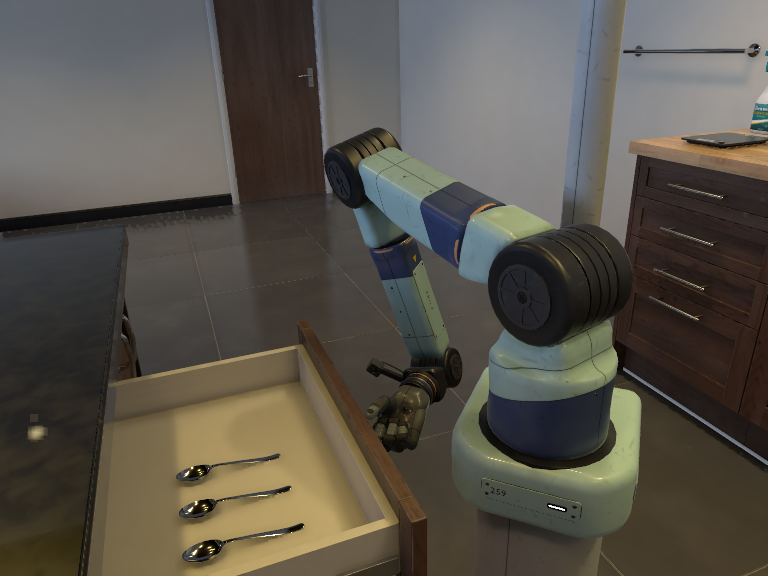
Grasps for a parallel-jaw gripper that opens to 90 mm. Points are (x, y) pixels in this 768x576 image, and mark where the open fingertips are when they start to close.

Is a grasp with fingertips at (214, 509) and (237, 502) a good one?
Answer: No

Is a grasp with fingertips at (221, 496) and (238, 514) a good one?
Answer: Yes

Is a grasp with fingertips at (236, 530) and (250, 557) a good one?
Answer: Yes

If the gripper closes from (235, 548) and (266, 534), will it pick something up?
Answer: No

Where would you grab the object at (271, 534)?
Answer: [[236, 530], [237, 562]]

